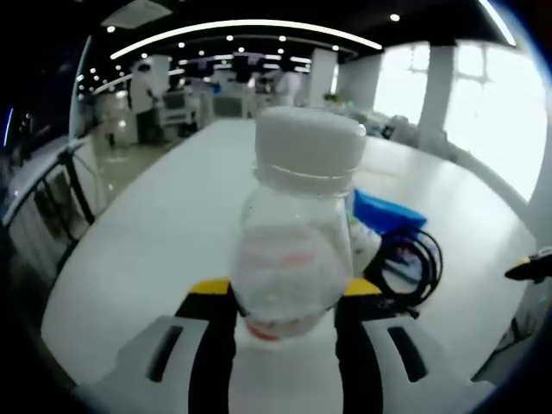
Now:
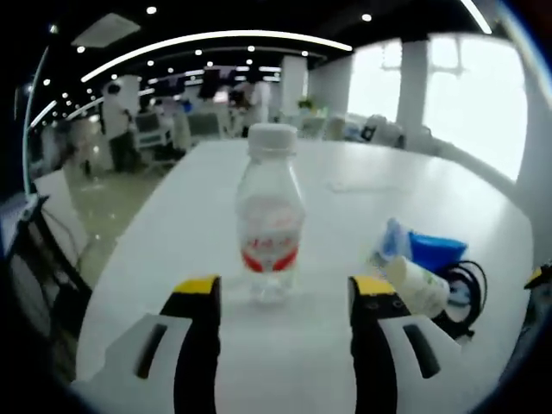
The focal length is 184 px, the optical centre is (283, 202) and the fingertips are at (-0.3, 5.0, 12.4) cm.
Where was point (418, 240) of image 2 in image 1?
[365, 199]
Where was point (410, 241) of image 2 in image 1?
[355, 197]
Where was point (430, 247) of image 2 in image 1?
[379, 210]
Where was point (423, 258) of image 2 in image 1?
[369, 218]
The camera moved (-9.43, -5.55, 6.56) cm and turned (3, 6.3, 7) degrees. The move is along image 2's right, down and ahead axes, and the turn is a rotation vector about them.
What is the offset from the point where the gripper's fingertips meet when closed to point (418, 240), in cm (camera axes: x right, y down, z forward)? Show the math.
Same point in image 1: (365, 199)
Lens distortion: too large to triangulate
Estimated depth ≈ 19.9 cm
Right of the camera ≈ 18.7 cm
Down from the camera ≈ 5.1 cm
From the fingertips = (right, down, depth) − fingertips = (18.7, 5.1, 19.9) − (-0.3, 5.0, 12.4) = (19.0, 0.1, 7.5) cm
Between the fingers? no
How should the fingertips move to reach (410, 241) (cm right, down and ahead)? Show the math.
Same point in image 1: (355, 197)
Lens distortion: too large to triangulate
Estimated depth ≈ 20.2 cm
Right of the camera ≈ 17.4 cm
Down from the camera ≈ 5.2 cm
From the fingertips = (right, down, depth) − fingertips = (17.4, 5.2, 20.2) − (-0.3, 5.0, 12.4) = (17.7, 0.2, 7.8) cm
Between the fingers? no
